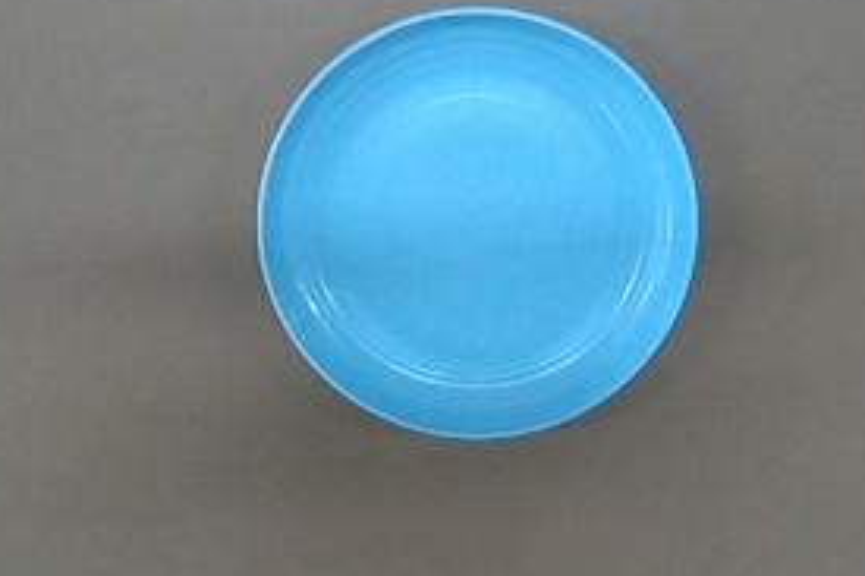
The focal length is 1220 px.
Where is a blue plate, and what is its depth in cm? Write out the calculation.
Location: (476, 218)
Edges: (259, 223), (696, 223)
Apparent size = 696 − 259 = 437 px
Real size ≈ 19.5 cm
Depth = focal length × real size / apparent size = 1220 × 19.5 / 437 = 54.4 cm
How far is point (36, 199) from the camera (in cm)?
56.9
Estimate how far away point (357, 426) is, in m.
0.587
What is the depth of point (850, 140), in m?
0.558
